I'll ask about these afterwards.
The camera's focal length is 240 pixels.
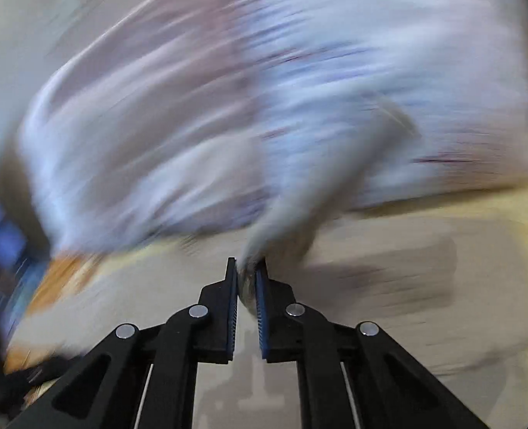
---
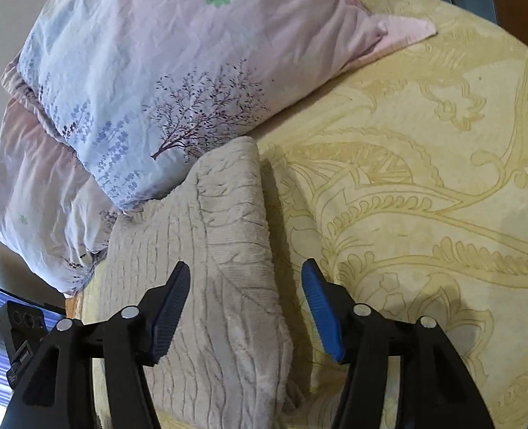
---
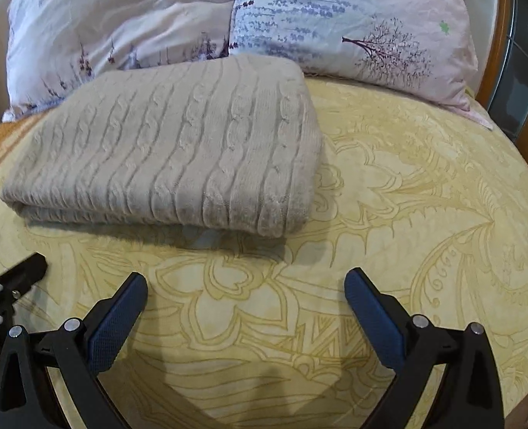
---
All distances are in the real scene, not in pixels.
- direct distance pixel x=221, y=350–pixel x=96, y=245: 99 mm
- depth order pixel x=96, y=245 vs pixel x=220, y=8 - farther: pixel x=220, y=8
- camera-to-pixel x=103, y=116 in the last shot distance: 127 mm
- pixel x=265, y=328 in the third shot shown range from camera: 100 mm
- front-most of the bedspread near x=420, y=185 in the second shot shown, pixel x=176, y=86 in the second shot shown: the bedspread near x=420, y=185 in the second shot shown
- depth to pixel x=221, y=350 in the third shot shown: 92 mm
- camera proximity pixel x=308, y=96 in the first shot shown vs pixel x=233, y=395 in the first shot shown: pixel x=233, y=395 in the first shot shown
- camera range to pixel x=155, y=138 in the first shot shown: 255 mm
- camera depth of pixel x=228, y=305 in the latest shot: 106 mm
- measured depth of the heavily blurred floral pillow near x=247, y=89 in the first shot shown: 244 mm
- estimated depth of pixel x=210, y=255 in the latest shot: 122 mm
